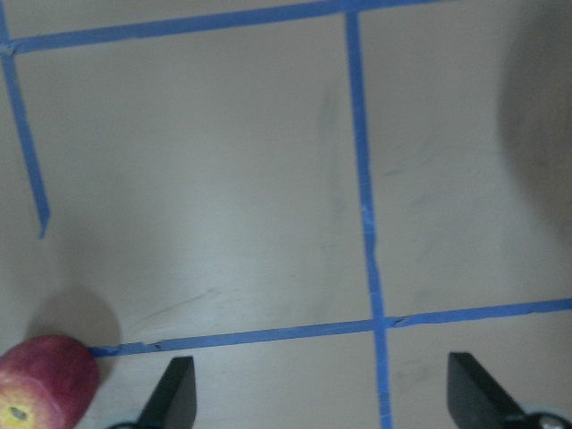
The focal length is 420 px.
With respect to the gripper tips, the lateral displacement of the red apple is 17.9 cm to the left.
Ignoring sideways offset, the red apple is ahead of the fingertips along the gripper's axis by 12.2 cm.
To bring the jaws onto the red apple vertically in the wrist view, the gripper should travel 6.7 cm down.
